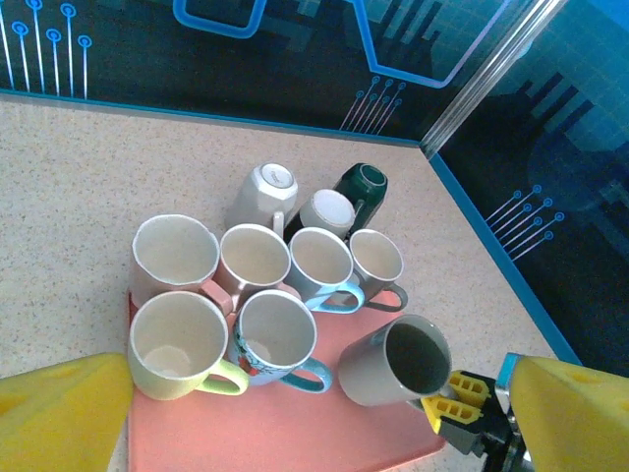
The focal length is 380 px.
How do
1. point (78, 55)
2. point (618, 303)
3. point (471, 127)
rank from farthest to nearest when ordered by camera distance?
point (471, 127)
point (618, 303)
point (78, 55)

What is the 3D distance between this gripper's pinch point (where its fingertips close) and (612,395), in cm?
5.9

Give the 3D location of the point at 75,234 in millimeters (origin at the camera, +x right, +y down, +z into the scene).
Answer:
(-288, -1, 456)

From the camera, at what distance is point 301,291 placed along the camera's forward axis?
0.446 metres

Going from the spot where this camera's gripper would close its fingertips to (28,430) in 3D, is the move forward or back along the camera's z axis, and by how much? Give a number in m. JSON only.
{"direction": "back", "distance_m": 0.031}

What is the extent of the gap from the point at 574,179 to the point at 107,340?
81.9cm

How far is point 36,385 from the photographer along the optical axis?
72 mm

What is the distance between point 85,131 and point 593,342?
941 mm

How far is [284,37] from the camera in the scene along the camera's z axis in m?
0.646

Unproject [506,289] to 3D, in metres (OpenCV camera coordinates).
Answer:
(0.382, 0.108, 0.757)

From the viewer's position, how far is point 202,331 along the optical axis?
37.0cm

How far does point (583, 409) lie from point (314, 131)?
0.799m

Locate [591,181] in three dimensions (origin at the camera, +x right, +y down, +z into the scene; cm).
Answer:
(51.5, -10.0, 70.4)

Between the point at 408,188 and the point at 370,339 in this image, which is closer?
the point at 370,339

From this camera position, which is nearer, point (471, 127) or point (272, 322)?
point (272, 322)

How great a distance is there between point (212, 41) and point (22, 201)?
14.34 inches

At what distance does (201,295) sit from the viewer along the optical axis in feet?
1.232

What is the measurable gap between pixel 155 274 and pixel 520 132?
2.585 ft

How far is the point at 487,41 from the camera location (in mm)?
798

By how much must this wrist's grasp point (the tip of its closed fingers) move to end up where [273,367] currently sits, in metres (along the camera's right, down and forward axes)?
(-0.038, 0.086, 0.255)

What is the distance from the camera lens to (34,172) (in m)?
0.483

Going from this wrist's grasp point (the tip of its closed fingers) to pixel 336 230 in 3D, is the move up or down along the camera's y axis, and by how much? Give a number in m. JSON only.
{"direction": "up", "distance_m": 0.041}

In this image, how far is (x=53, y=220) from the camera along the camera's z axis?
0.455 m

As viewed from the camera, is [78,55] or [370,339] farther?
[78,55]

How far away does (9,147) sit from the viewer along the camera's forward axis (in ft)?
1.602

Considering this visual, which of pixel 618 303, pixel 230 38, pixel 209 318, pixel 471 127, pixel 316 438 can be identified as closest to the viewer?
pixel 209 318

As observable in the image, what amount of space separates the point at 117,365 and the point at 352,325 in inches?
18.76
